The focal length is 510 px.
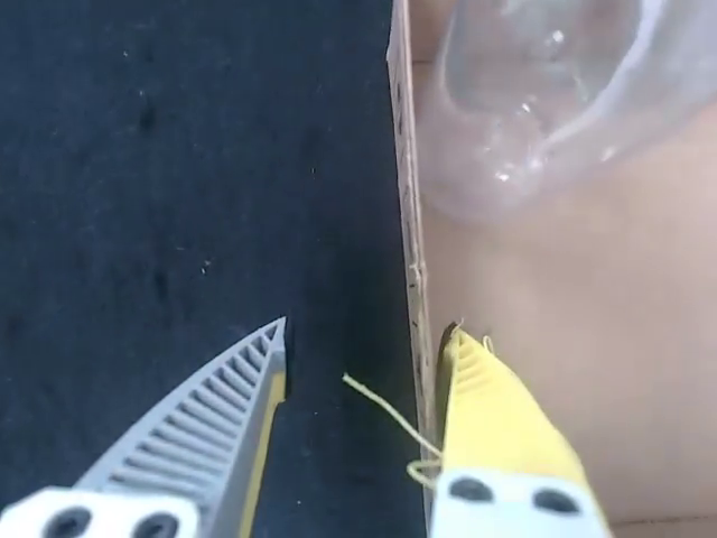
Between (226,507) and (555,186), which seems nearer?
(226,507)

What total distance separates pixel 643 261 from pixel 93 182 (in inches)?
6.41

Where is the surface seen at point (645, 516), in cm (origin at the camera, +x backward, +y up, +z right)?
(-14.2, -7.1, 8.3)

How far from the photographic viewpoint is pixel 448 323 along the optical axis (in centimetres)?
14.8

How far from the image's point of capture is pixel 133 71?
0.511ft

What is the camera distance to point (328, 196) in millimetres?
150

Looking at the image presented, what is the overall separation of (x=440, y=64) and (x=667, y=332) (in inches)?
3.94

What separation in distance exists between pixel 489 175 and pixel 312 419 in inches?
3.39

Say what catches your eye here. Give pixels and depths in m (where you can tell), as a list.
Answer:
- bottle [538, 101]: 0.146 m
- wall [406, 224]

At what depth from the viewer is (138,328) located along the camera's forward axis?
14.9 cm

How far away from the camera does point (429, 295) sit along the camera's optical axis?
0.149 metres

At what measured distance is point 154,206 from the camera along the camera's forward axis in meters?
0.152

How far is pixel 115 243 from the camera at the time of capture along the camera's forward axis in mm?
152

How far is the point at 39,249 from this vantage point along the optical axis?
15.2 centimetres

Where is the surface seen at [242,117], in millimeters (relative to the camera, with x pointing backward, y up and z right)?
(-153, 43, -31)

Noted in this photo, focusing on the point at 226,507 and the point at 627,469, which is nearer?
the point at 226,507
